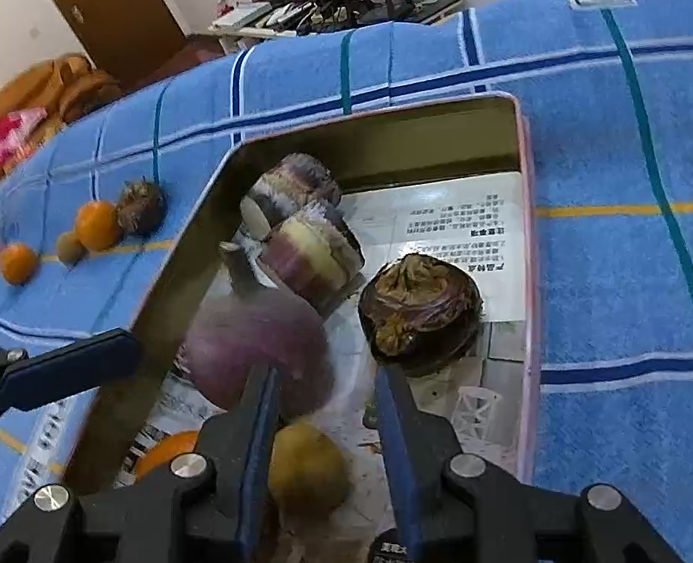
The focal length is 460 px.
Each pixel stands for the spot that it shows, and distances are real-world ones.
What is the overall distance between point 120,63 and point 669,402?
4.62 meters

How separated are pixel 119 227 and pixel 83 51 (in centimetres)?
430.1

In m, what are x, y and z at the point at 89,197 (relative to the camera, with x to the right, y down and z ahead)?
(-0.220, -0.070, 0.346)

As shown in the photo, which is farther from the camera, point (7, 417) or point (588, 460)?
point (7, 417)

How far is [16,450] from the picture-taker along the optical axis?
0.704 feet

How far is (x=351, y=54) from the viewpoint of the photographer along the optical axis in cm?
24.8

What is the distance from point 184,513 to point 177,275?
146mm

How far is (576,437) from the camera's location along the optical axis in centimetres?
13.3

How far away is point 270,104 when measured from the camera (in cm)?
26.9

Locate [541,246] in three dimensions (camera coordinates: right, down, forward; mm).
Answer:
(84, -14, 184)

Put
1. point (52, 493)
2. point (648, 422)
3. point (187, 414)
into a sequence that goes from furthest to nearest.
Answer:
1. point (187, 414)
2. point (648, 422)
3. point (52, 493)

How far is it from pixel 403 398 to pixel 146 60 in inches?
181.96

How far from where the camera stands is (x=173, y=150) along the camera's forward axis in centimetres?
30.5

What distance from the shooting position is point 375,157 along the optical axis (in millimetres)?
227

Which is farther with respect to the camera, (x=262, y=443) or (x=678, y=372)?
(x=678, y=372)

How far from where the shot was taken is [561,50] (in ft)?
0.62

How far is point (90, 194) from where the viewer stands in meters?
0.35

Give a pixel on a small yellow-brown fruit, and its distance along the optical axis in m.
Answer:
(306, 466), 0.134 m
